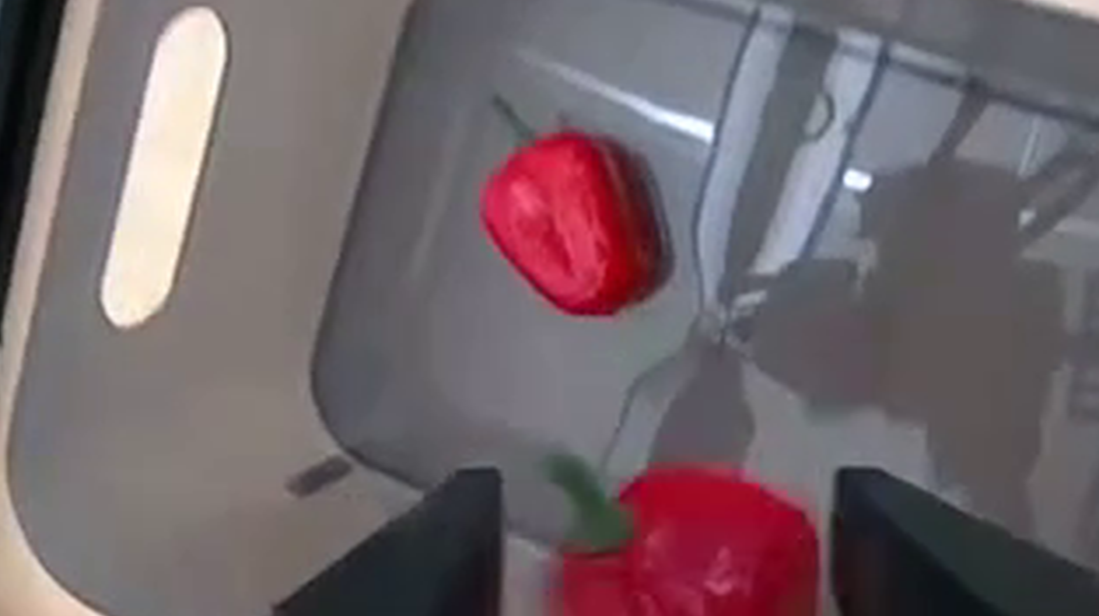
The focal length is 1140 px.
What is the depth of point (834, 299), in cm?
22.3
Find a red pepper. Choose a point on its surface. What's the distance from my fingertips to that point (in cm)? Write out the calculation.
Where the fingertips would meet: pixel (678, 541), depth ≈ 11.0 cm
Red pepper: pixel (568, 211), depth ≈ 21.1 cm
Ahead = object depth - fingertip depth = 21.1 - 11.0 = 10.1 cm
Right of the fingertips ≈ -1.1 cm
Down from the fingertips ≈ -4.3 cm
Straight-line distance = √(ahead² + right² + down²) = √(10.1² + (-1.1)² + (-4.3)²) = 11.0 cm
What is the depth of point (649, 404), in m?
0.24
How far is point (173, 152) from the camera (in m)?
0.26
